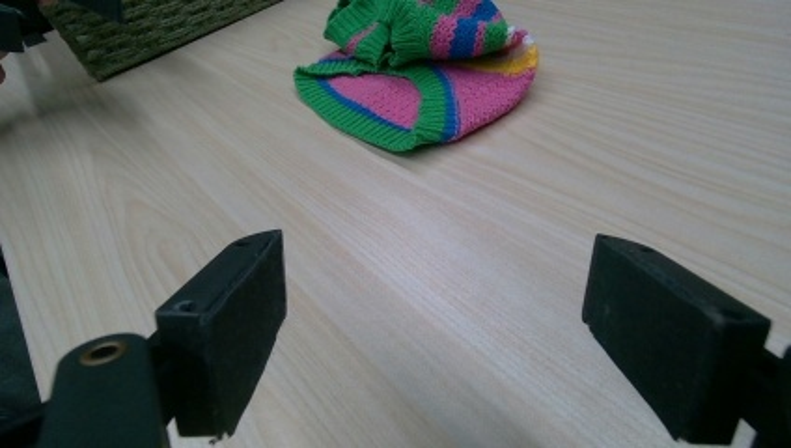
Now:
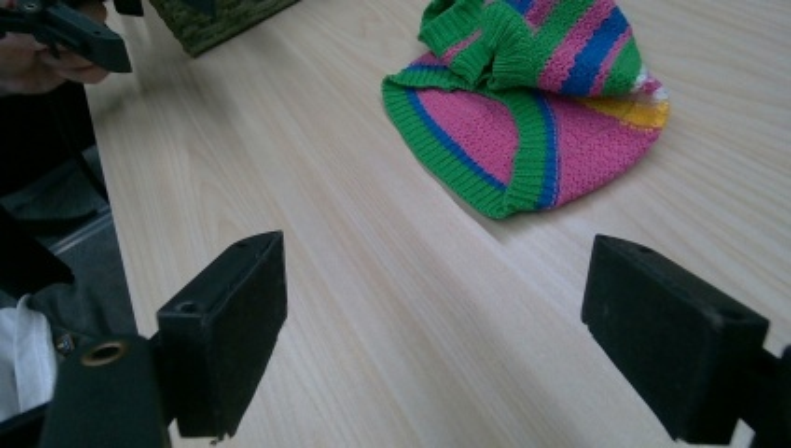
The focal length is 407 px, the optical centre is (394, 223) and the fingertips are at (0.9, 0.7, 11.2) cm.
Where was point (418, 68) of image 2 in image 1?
[327, 61]
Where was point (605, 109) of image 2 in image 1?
[490, 68]
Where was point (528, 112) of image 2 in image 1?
[427, 78]
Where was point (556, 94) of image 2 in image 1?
[448, 59]
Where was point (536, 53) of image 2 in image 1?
[424, 20]
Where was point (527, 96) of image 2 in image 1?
[424, 68]
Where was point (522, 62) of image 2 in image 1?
[414, 29]
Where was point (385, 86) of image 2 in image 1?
[297, 77]
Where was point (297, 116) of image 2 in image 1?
[212, 112]
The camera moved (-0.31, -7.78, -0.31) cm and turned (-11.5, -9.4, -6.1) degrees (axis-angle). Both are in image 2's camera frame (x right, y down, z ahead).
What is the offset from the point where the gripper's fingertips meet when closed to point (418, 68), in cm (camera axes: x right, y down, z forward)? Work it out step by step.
In image 1: (327, 61)
Lens distortion: small
Corrected for the turn = (327, 61) rotated by (11.5, 9.4, 6.1) degrees = (415, -44)
Parallax in y = -44 - 68 = -112 px
Pixels from centre = -44 - 223 = -267 px
Depth = (focal length * move down - pixels from centre * move ahead) / parallax = (407 * (-7.78) - (-267) * (-0.31)) / (-112) = (-3166.46 - 82.77) / (-112) = -3249.23 / (-112) = 29.0 cm
Right of the camera = (x - centre x) * depth / focal length = (418 - 394) * 29.0 / 407 = 1.7 cm
Down from the camera = (y - centre y) * depth / focal length = (68 - 223) * 29.0 / 407 = -11.0 cm
Offset = (right, down, depth) - fingertips = (1.7, -11.0, 29.0) - (0.9, 0.7, 11.2) = (0.8, -11.7, 17.8) cm
Between the fingers? no
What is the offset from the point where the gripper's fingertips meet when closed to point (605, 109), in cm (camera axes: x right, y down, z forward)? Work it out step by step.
In image 1: (490, 68)
Lens distortion: small
Corrected for the turn = (490, 68) rotated by (11.5, 9.4, 6.1) degrees = (603, -31)
Parallax in y = -31 - 109 = -140 px
Pixels from centre = -31 - 223 = -254 px
Depth = (focal length * move down - pixels from centre * move ahead) / parallax = (407 * (-7.78) - (-254) * (-0.31)) / (-140) = (-3166.46 - 78.74) / (-140) = -3245.2 / (-140) = 23.2 cm
Right of the camera = (x - centre x) * depth / focal length = (605 - 394) * 23.2 / 407 = 12.0 cm
Down from the camera = (y - centre y) * depth / focal length = (109 - 223) * 23.2 / 407 = -6.5 cm
Offset = (right, down, depth) - fingertips = (12.0, -6.5, 23.2) - (0.9, 0.7, 11.2) = (11.1, -7.2, 12.0) cm
Between the fingers? no
